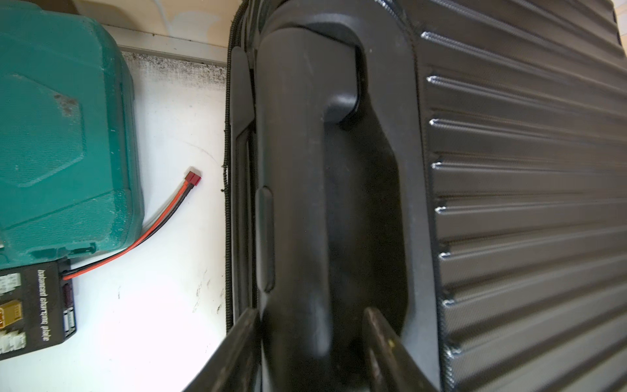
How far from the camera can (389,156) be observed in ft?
0.339

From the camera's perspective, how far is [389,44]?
105mm

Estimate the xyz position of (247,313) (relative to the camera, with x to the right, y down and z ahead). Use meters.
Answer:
(-0.026, 0.044, 0.087)

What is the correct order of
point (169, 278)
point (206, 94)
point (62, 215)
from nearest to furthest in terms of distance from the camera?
point (62, 215)
point (169, 278)
point (206, 94)

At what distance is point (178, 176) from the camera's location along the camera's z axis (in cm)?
24.9

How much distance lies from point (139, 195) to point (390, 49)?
9.60 inches

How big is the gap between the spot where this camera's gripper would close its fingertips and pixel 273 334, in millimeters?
19

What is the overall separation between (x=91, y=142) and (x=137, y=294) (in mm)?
144

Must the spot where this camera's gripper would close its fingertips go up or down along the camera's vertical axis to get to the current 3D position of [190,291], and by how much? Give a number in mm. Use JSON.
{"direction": "down", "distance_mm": 50}

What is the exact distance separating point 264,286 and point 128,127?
0.217 m

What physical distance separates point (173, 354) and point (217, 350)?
23.1 centimetres

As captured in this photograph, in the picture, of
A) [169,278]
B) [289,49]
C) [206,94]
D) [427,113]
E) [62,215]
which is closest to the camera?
[289,49]

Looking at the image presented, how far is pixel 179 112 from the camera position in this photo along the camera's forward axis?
10.08 inches

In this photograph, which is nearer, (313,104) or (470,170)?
(313,104)

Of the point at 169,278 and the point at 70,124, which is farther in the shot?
the point at 169,278

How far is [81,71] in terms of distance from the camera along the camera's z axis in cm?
18.2

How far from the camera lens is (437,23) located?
12.3 cm

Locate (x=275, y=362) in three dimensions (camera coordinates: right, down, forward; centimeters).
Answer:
(-1.4, 5.9, 8.2)

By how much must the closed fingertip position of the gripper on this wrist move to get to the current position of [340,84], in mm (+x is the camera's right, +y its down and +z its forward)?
(13, -97, 3)

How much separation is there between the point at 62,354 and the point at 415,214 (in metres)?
0.324

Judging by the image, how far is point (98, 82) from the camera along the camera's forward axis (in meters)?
0.186

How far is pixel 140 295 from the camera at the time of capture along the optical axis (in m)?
0.227

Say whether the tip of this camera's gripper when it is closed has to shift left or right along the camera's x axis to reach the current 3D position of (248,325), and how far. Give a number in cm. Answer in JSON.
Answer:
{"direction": "left", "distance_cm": 2.3}

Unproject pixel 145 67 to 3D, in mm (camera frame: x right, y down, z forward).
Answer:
(-189, -135, 248)

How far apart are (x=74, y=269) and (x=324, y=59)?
279mm

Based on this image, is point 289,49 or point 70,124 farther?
point 70,124

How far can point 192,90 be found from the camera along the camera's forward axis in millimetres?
264
